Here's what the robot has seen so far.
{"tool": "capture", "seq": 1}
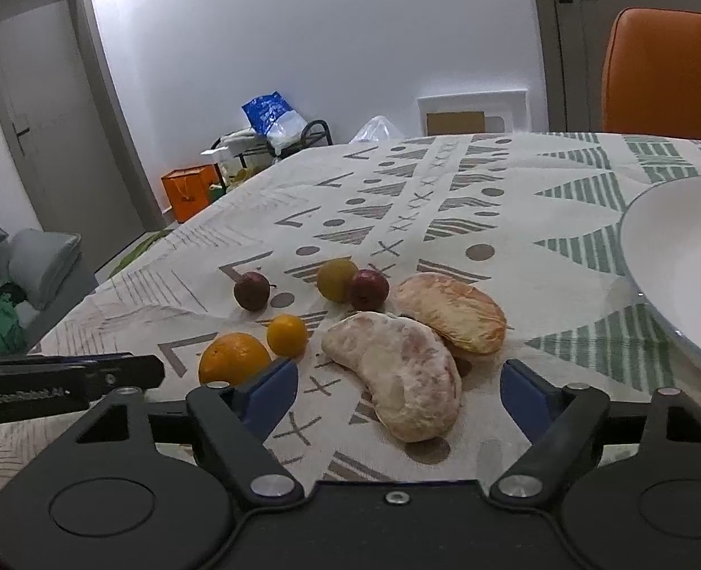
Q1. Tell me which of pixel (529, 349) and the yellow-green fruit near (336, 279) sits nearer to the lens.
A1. pixel (529, 349)

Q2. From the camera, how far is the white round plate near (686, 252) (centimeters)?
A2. approximately 19.3 cm

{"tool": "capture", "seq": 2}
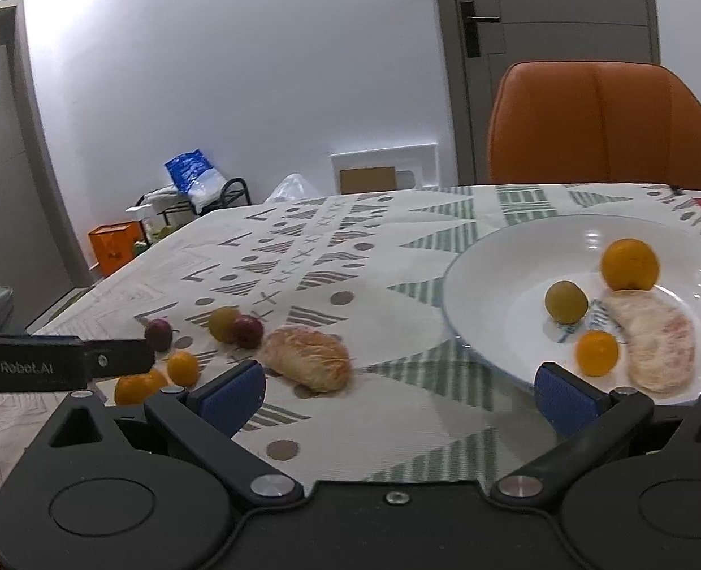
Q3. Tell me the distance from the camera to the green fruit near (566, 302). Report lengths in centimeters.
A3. approximately 23.3 cm

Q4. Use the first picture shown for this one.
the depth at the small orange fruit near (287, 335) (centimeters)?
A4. approximately 23.0 cm

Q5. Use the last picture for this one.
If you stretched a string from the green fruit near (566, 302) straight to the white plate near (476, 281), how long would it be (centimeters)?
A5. approximately 6.2 cm

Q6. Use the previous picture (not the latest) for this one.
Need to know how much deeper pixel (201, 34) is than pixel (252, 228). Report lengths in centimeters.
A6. approximately 150.5 cm

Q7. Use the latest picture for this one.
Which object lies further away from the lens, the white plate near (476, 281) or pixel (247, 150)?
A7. pixel (247, 150)

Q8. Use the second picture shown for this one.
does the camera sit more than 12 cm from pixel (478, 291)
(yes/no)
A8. yes

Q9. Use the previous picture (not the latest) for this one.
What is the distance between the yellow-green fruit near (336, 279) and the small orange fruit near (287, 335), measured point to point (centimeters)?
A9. approximately 5.0 cm

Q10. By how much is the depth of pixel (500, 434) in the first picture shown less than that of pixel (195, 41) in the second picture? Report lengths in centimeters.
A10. 154.8 cm

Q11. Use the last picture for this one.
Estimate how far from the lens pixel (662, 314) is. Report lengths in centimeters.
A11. approximately 19.8 cm

